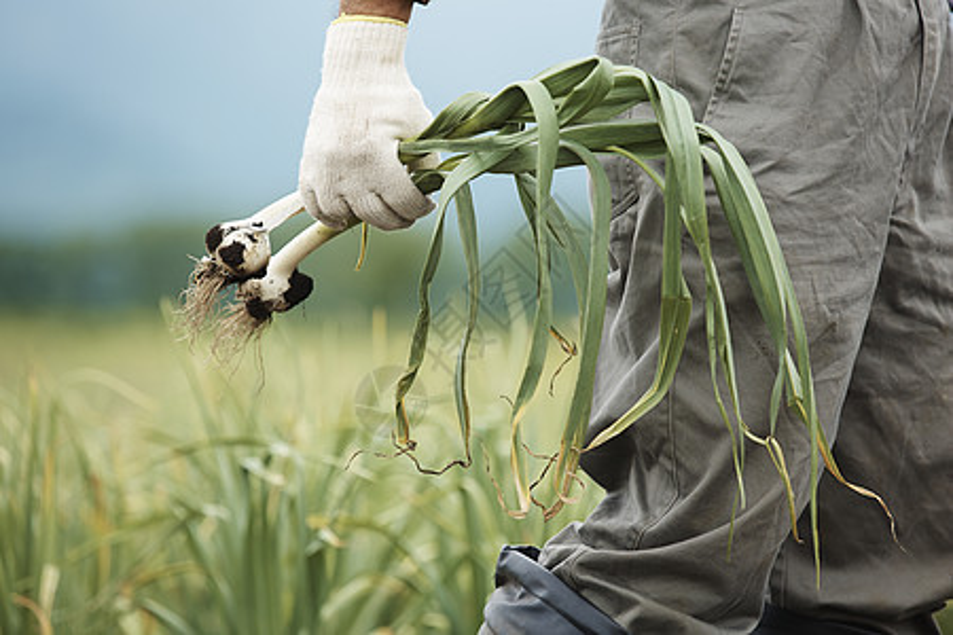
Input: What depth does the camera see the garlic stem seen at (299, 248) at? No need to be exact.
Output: About 69 in
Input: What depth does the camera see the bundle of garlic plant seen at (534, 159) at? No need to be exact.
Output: About 61 in
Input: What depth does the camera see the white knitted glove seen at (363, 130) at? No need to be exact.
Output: About 64 in
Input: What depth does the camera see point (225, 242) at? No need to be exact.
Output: About 69 in
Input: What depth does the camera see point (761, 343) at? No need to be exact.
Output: About 63 in
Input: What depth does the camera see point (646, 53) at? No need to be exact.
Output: About 64 in
